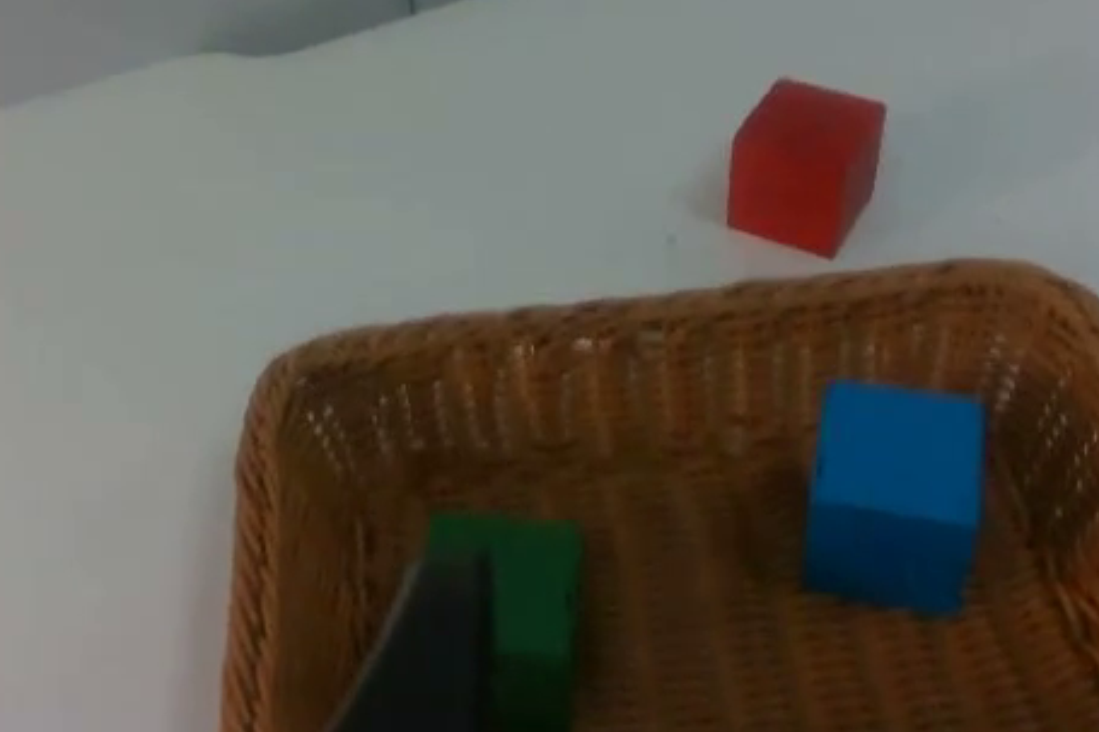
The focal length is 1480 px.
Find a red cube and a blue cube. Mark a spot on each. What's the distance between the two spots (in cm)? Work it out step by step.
Red cube: pixel (807, 148), depth ~ 60.7 cm
Blue cube: pixel (894, 518), depth ~ 45.3 cm
Difference in the image plane ~ 12.2 cm
Depth difference = 60.7 - 45.3 = 15.4 cm
Straight-line distance = sqrt(difference in the image plane**2 + depth difference**2) = sqrt(12.2**2 + 15.4**2) = 19.6 cm
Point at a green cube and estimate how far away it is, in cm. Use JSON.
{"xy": [535, 554], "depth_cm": 44.9}
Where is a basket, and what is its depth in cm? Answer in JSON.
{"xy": [653, 421], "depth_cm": 53.2}
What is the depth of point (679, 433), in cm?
53.4
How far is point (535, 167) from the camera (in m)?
0.695
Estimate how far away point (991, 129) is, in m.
0.689
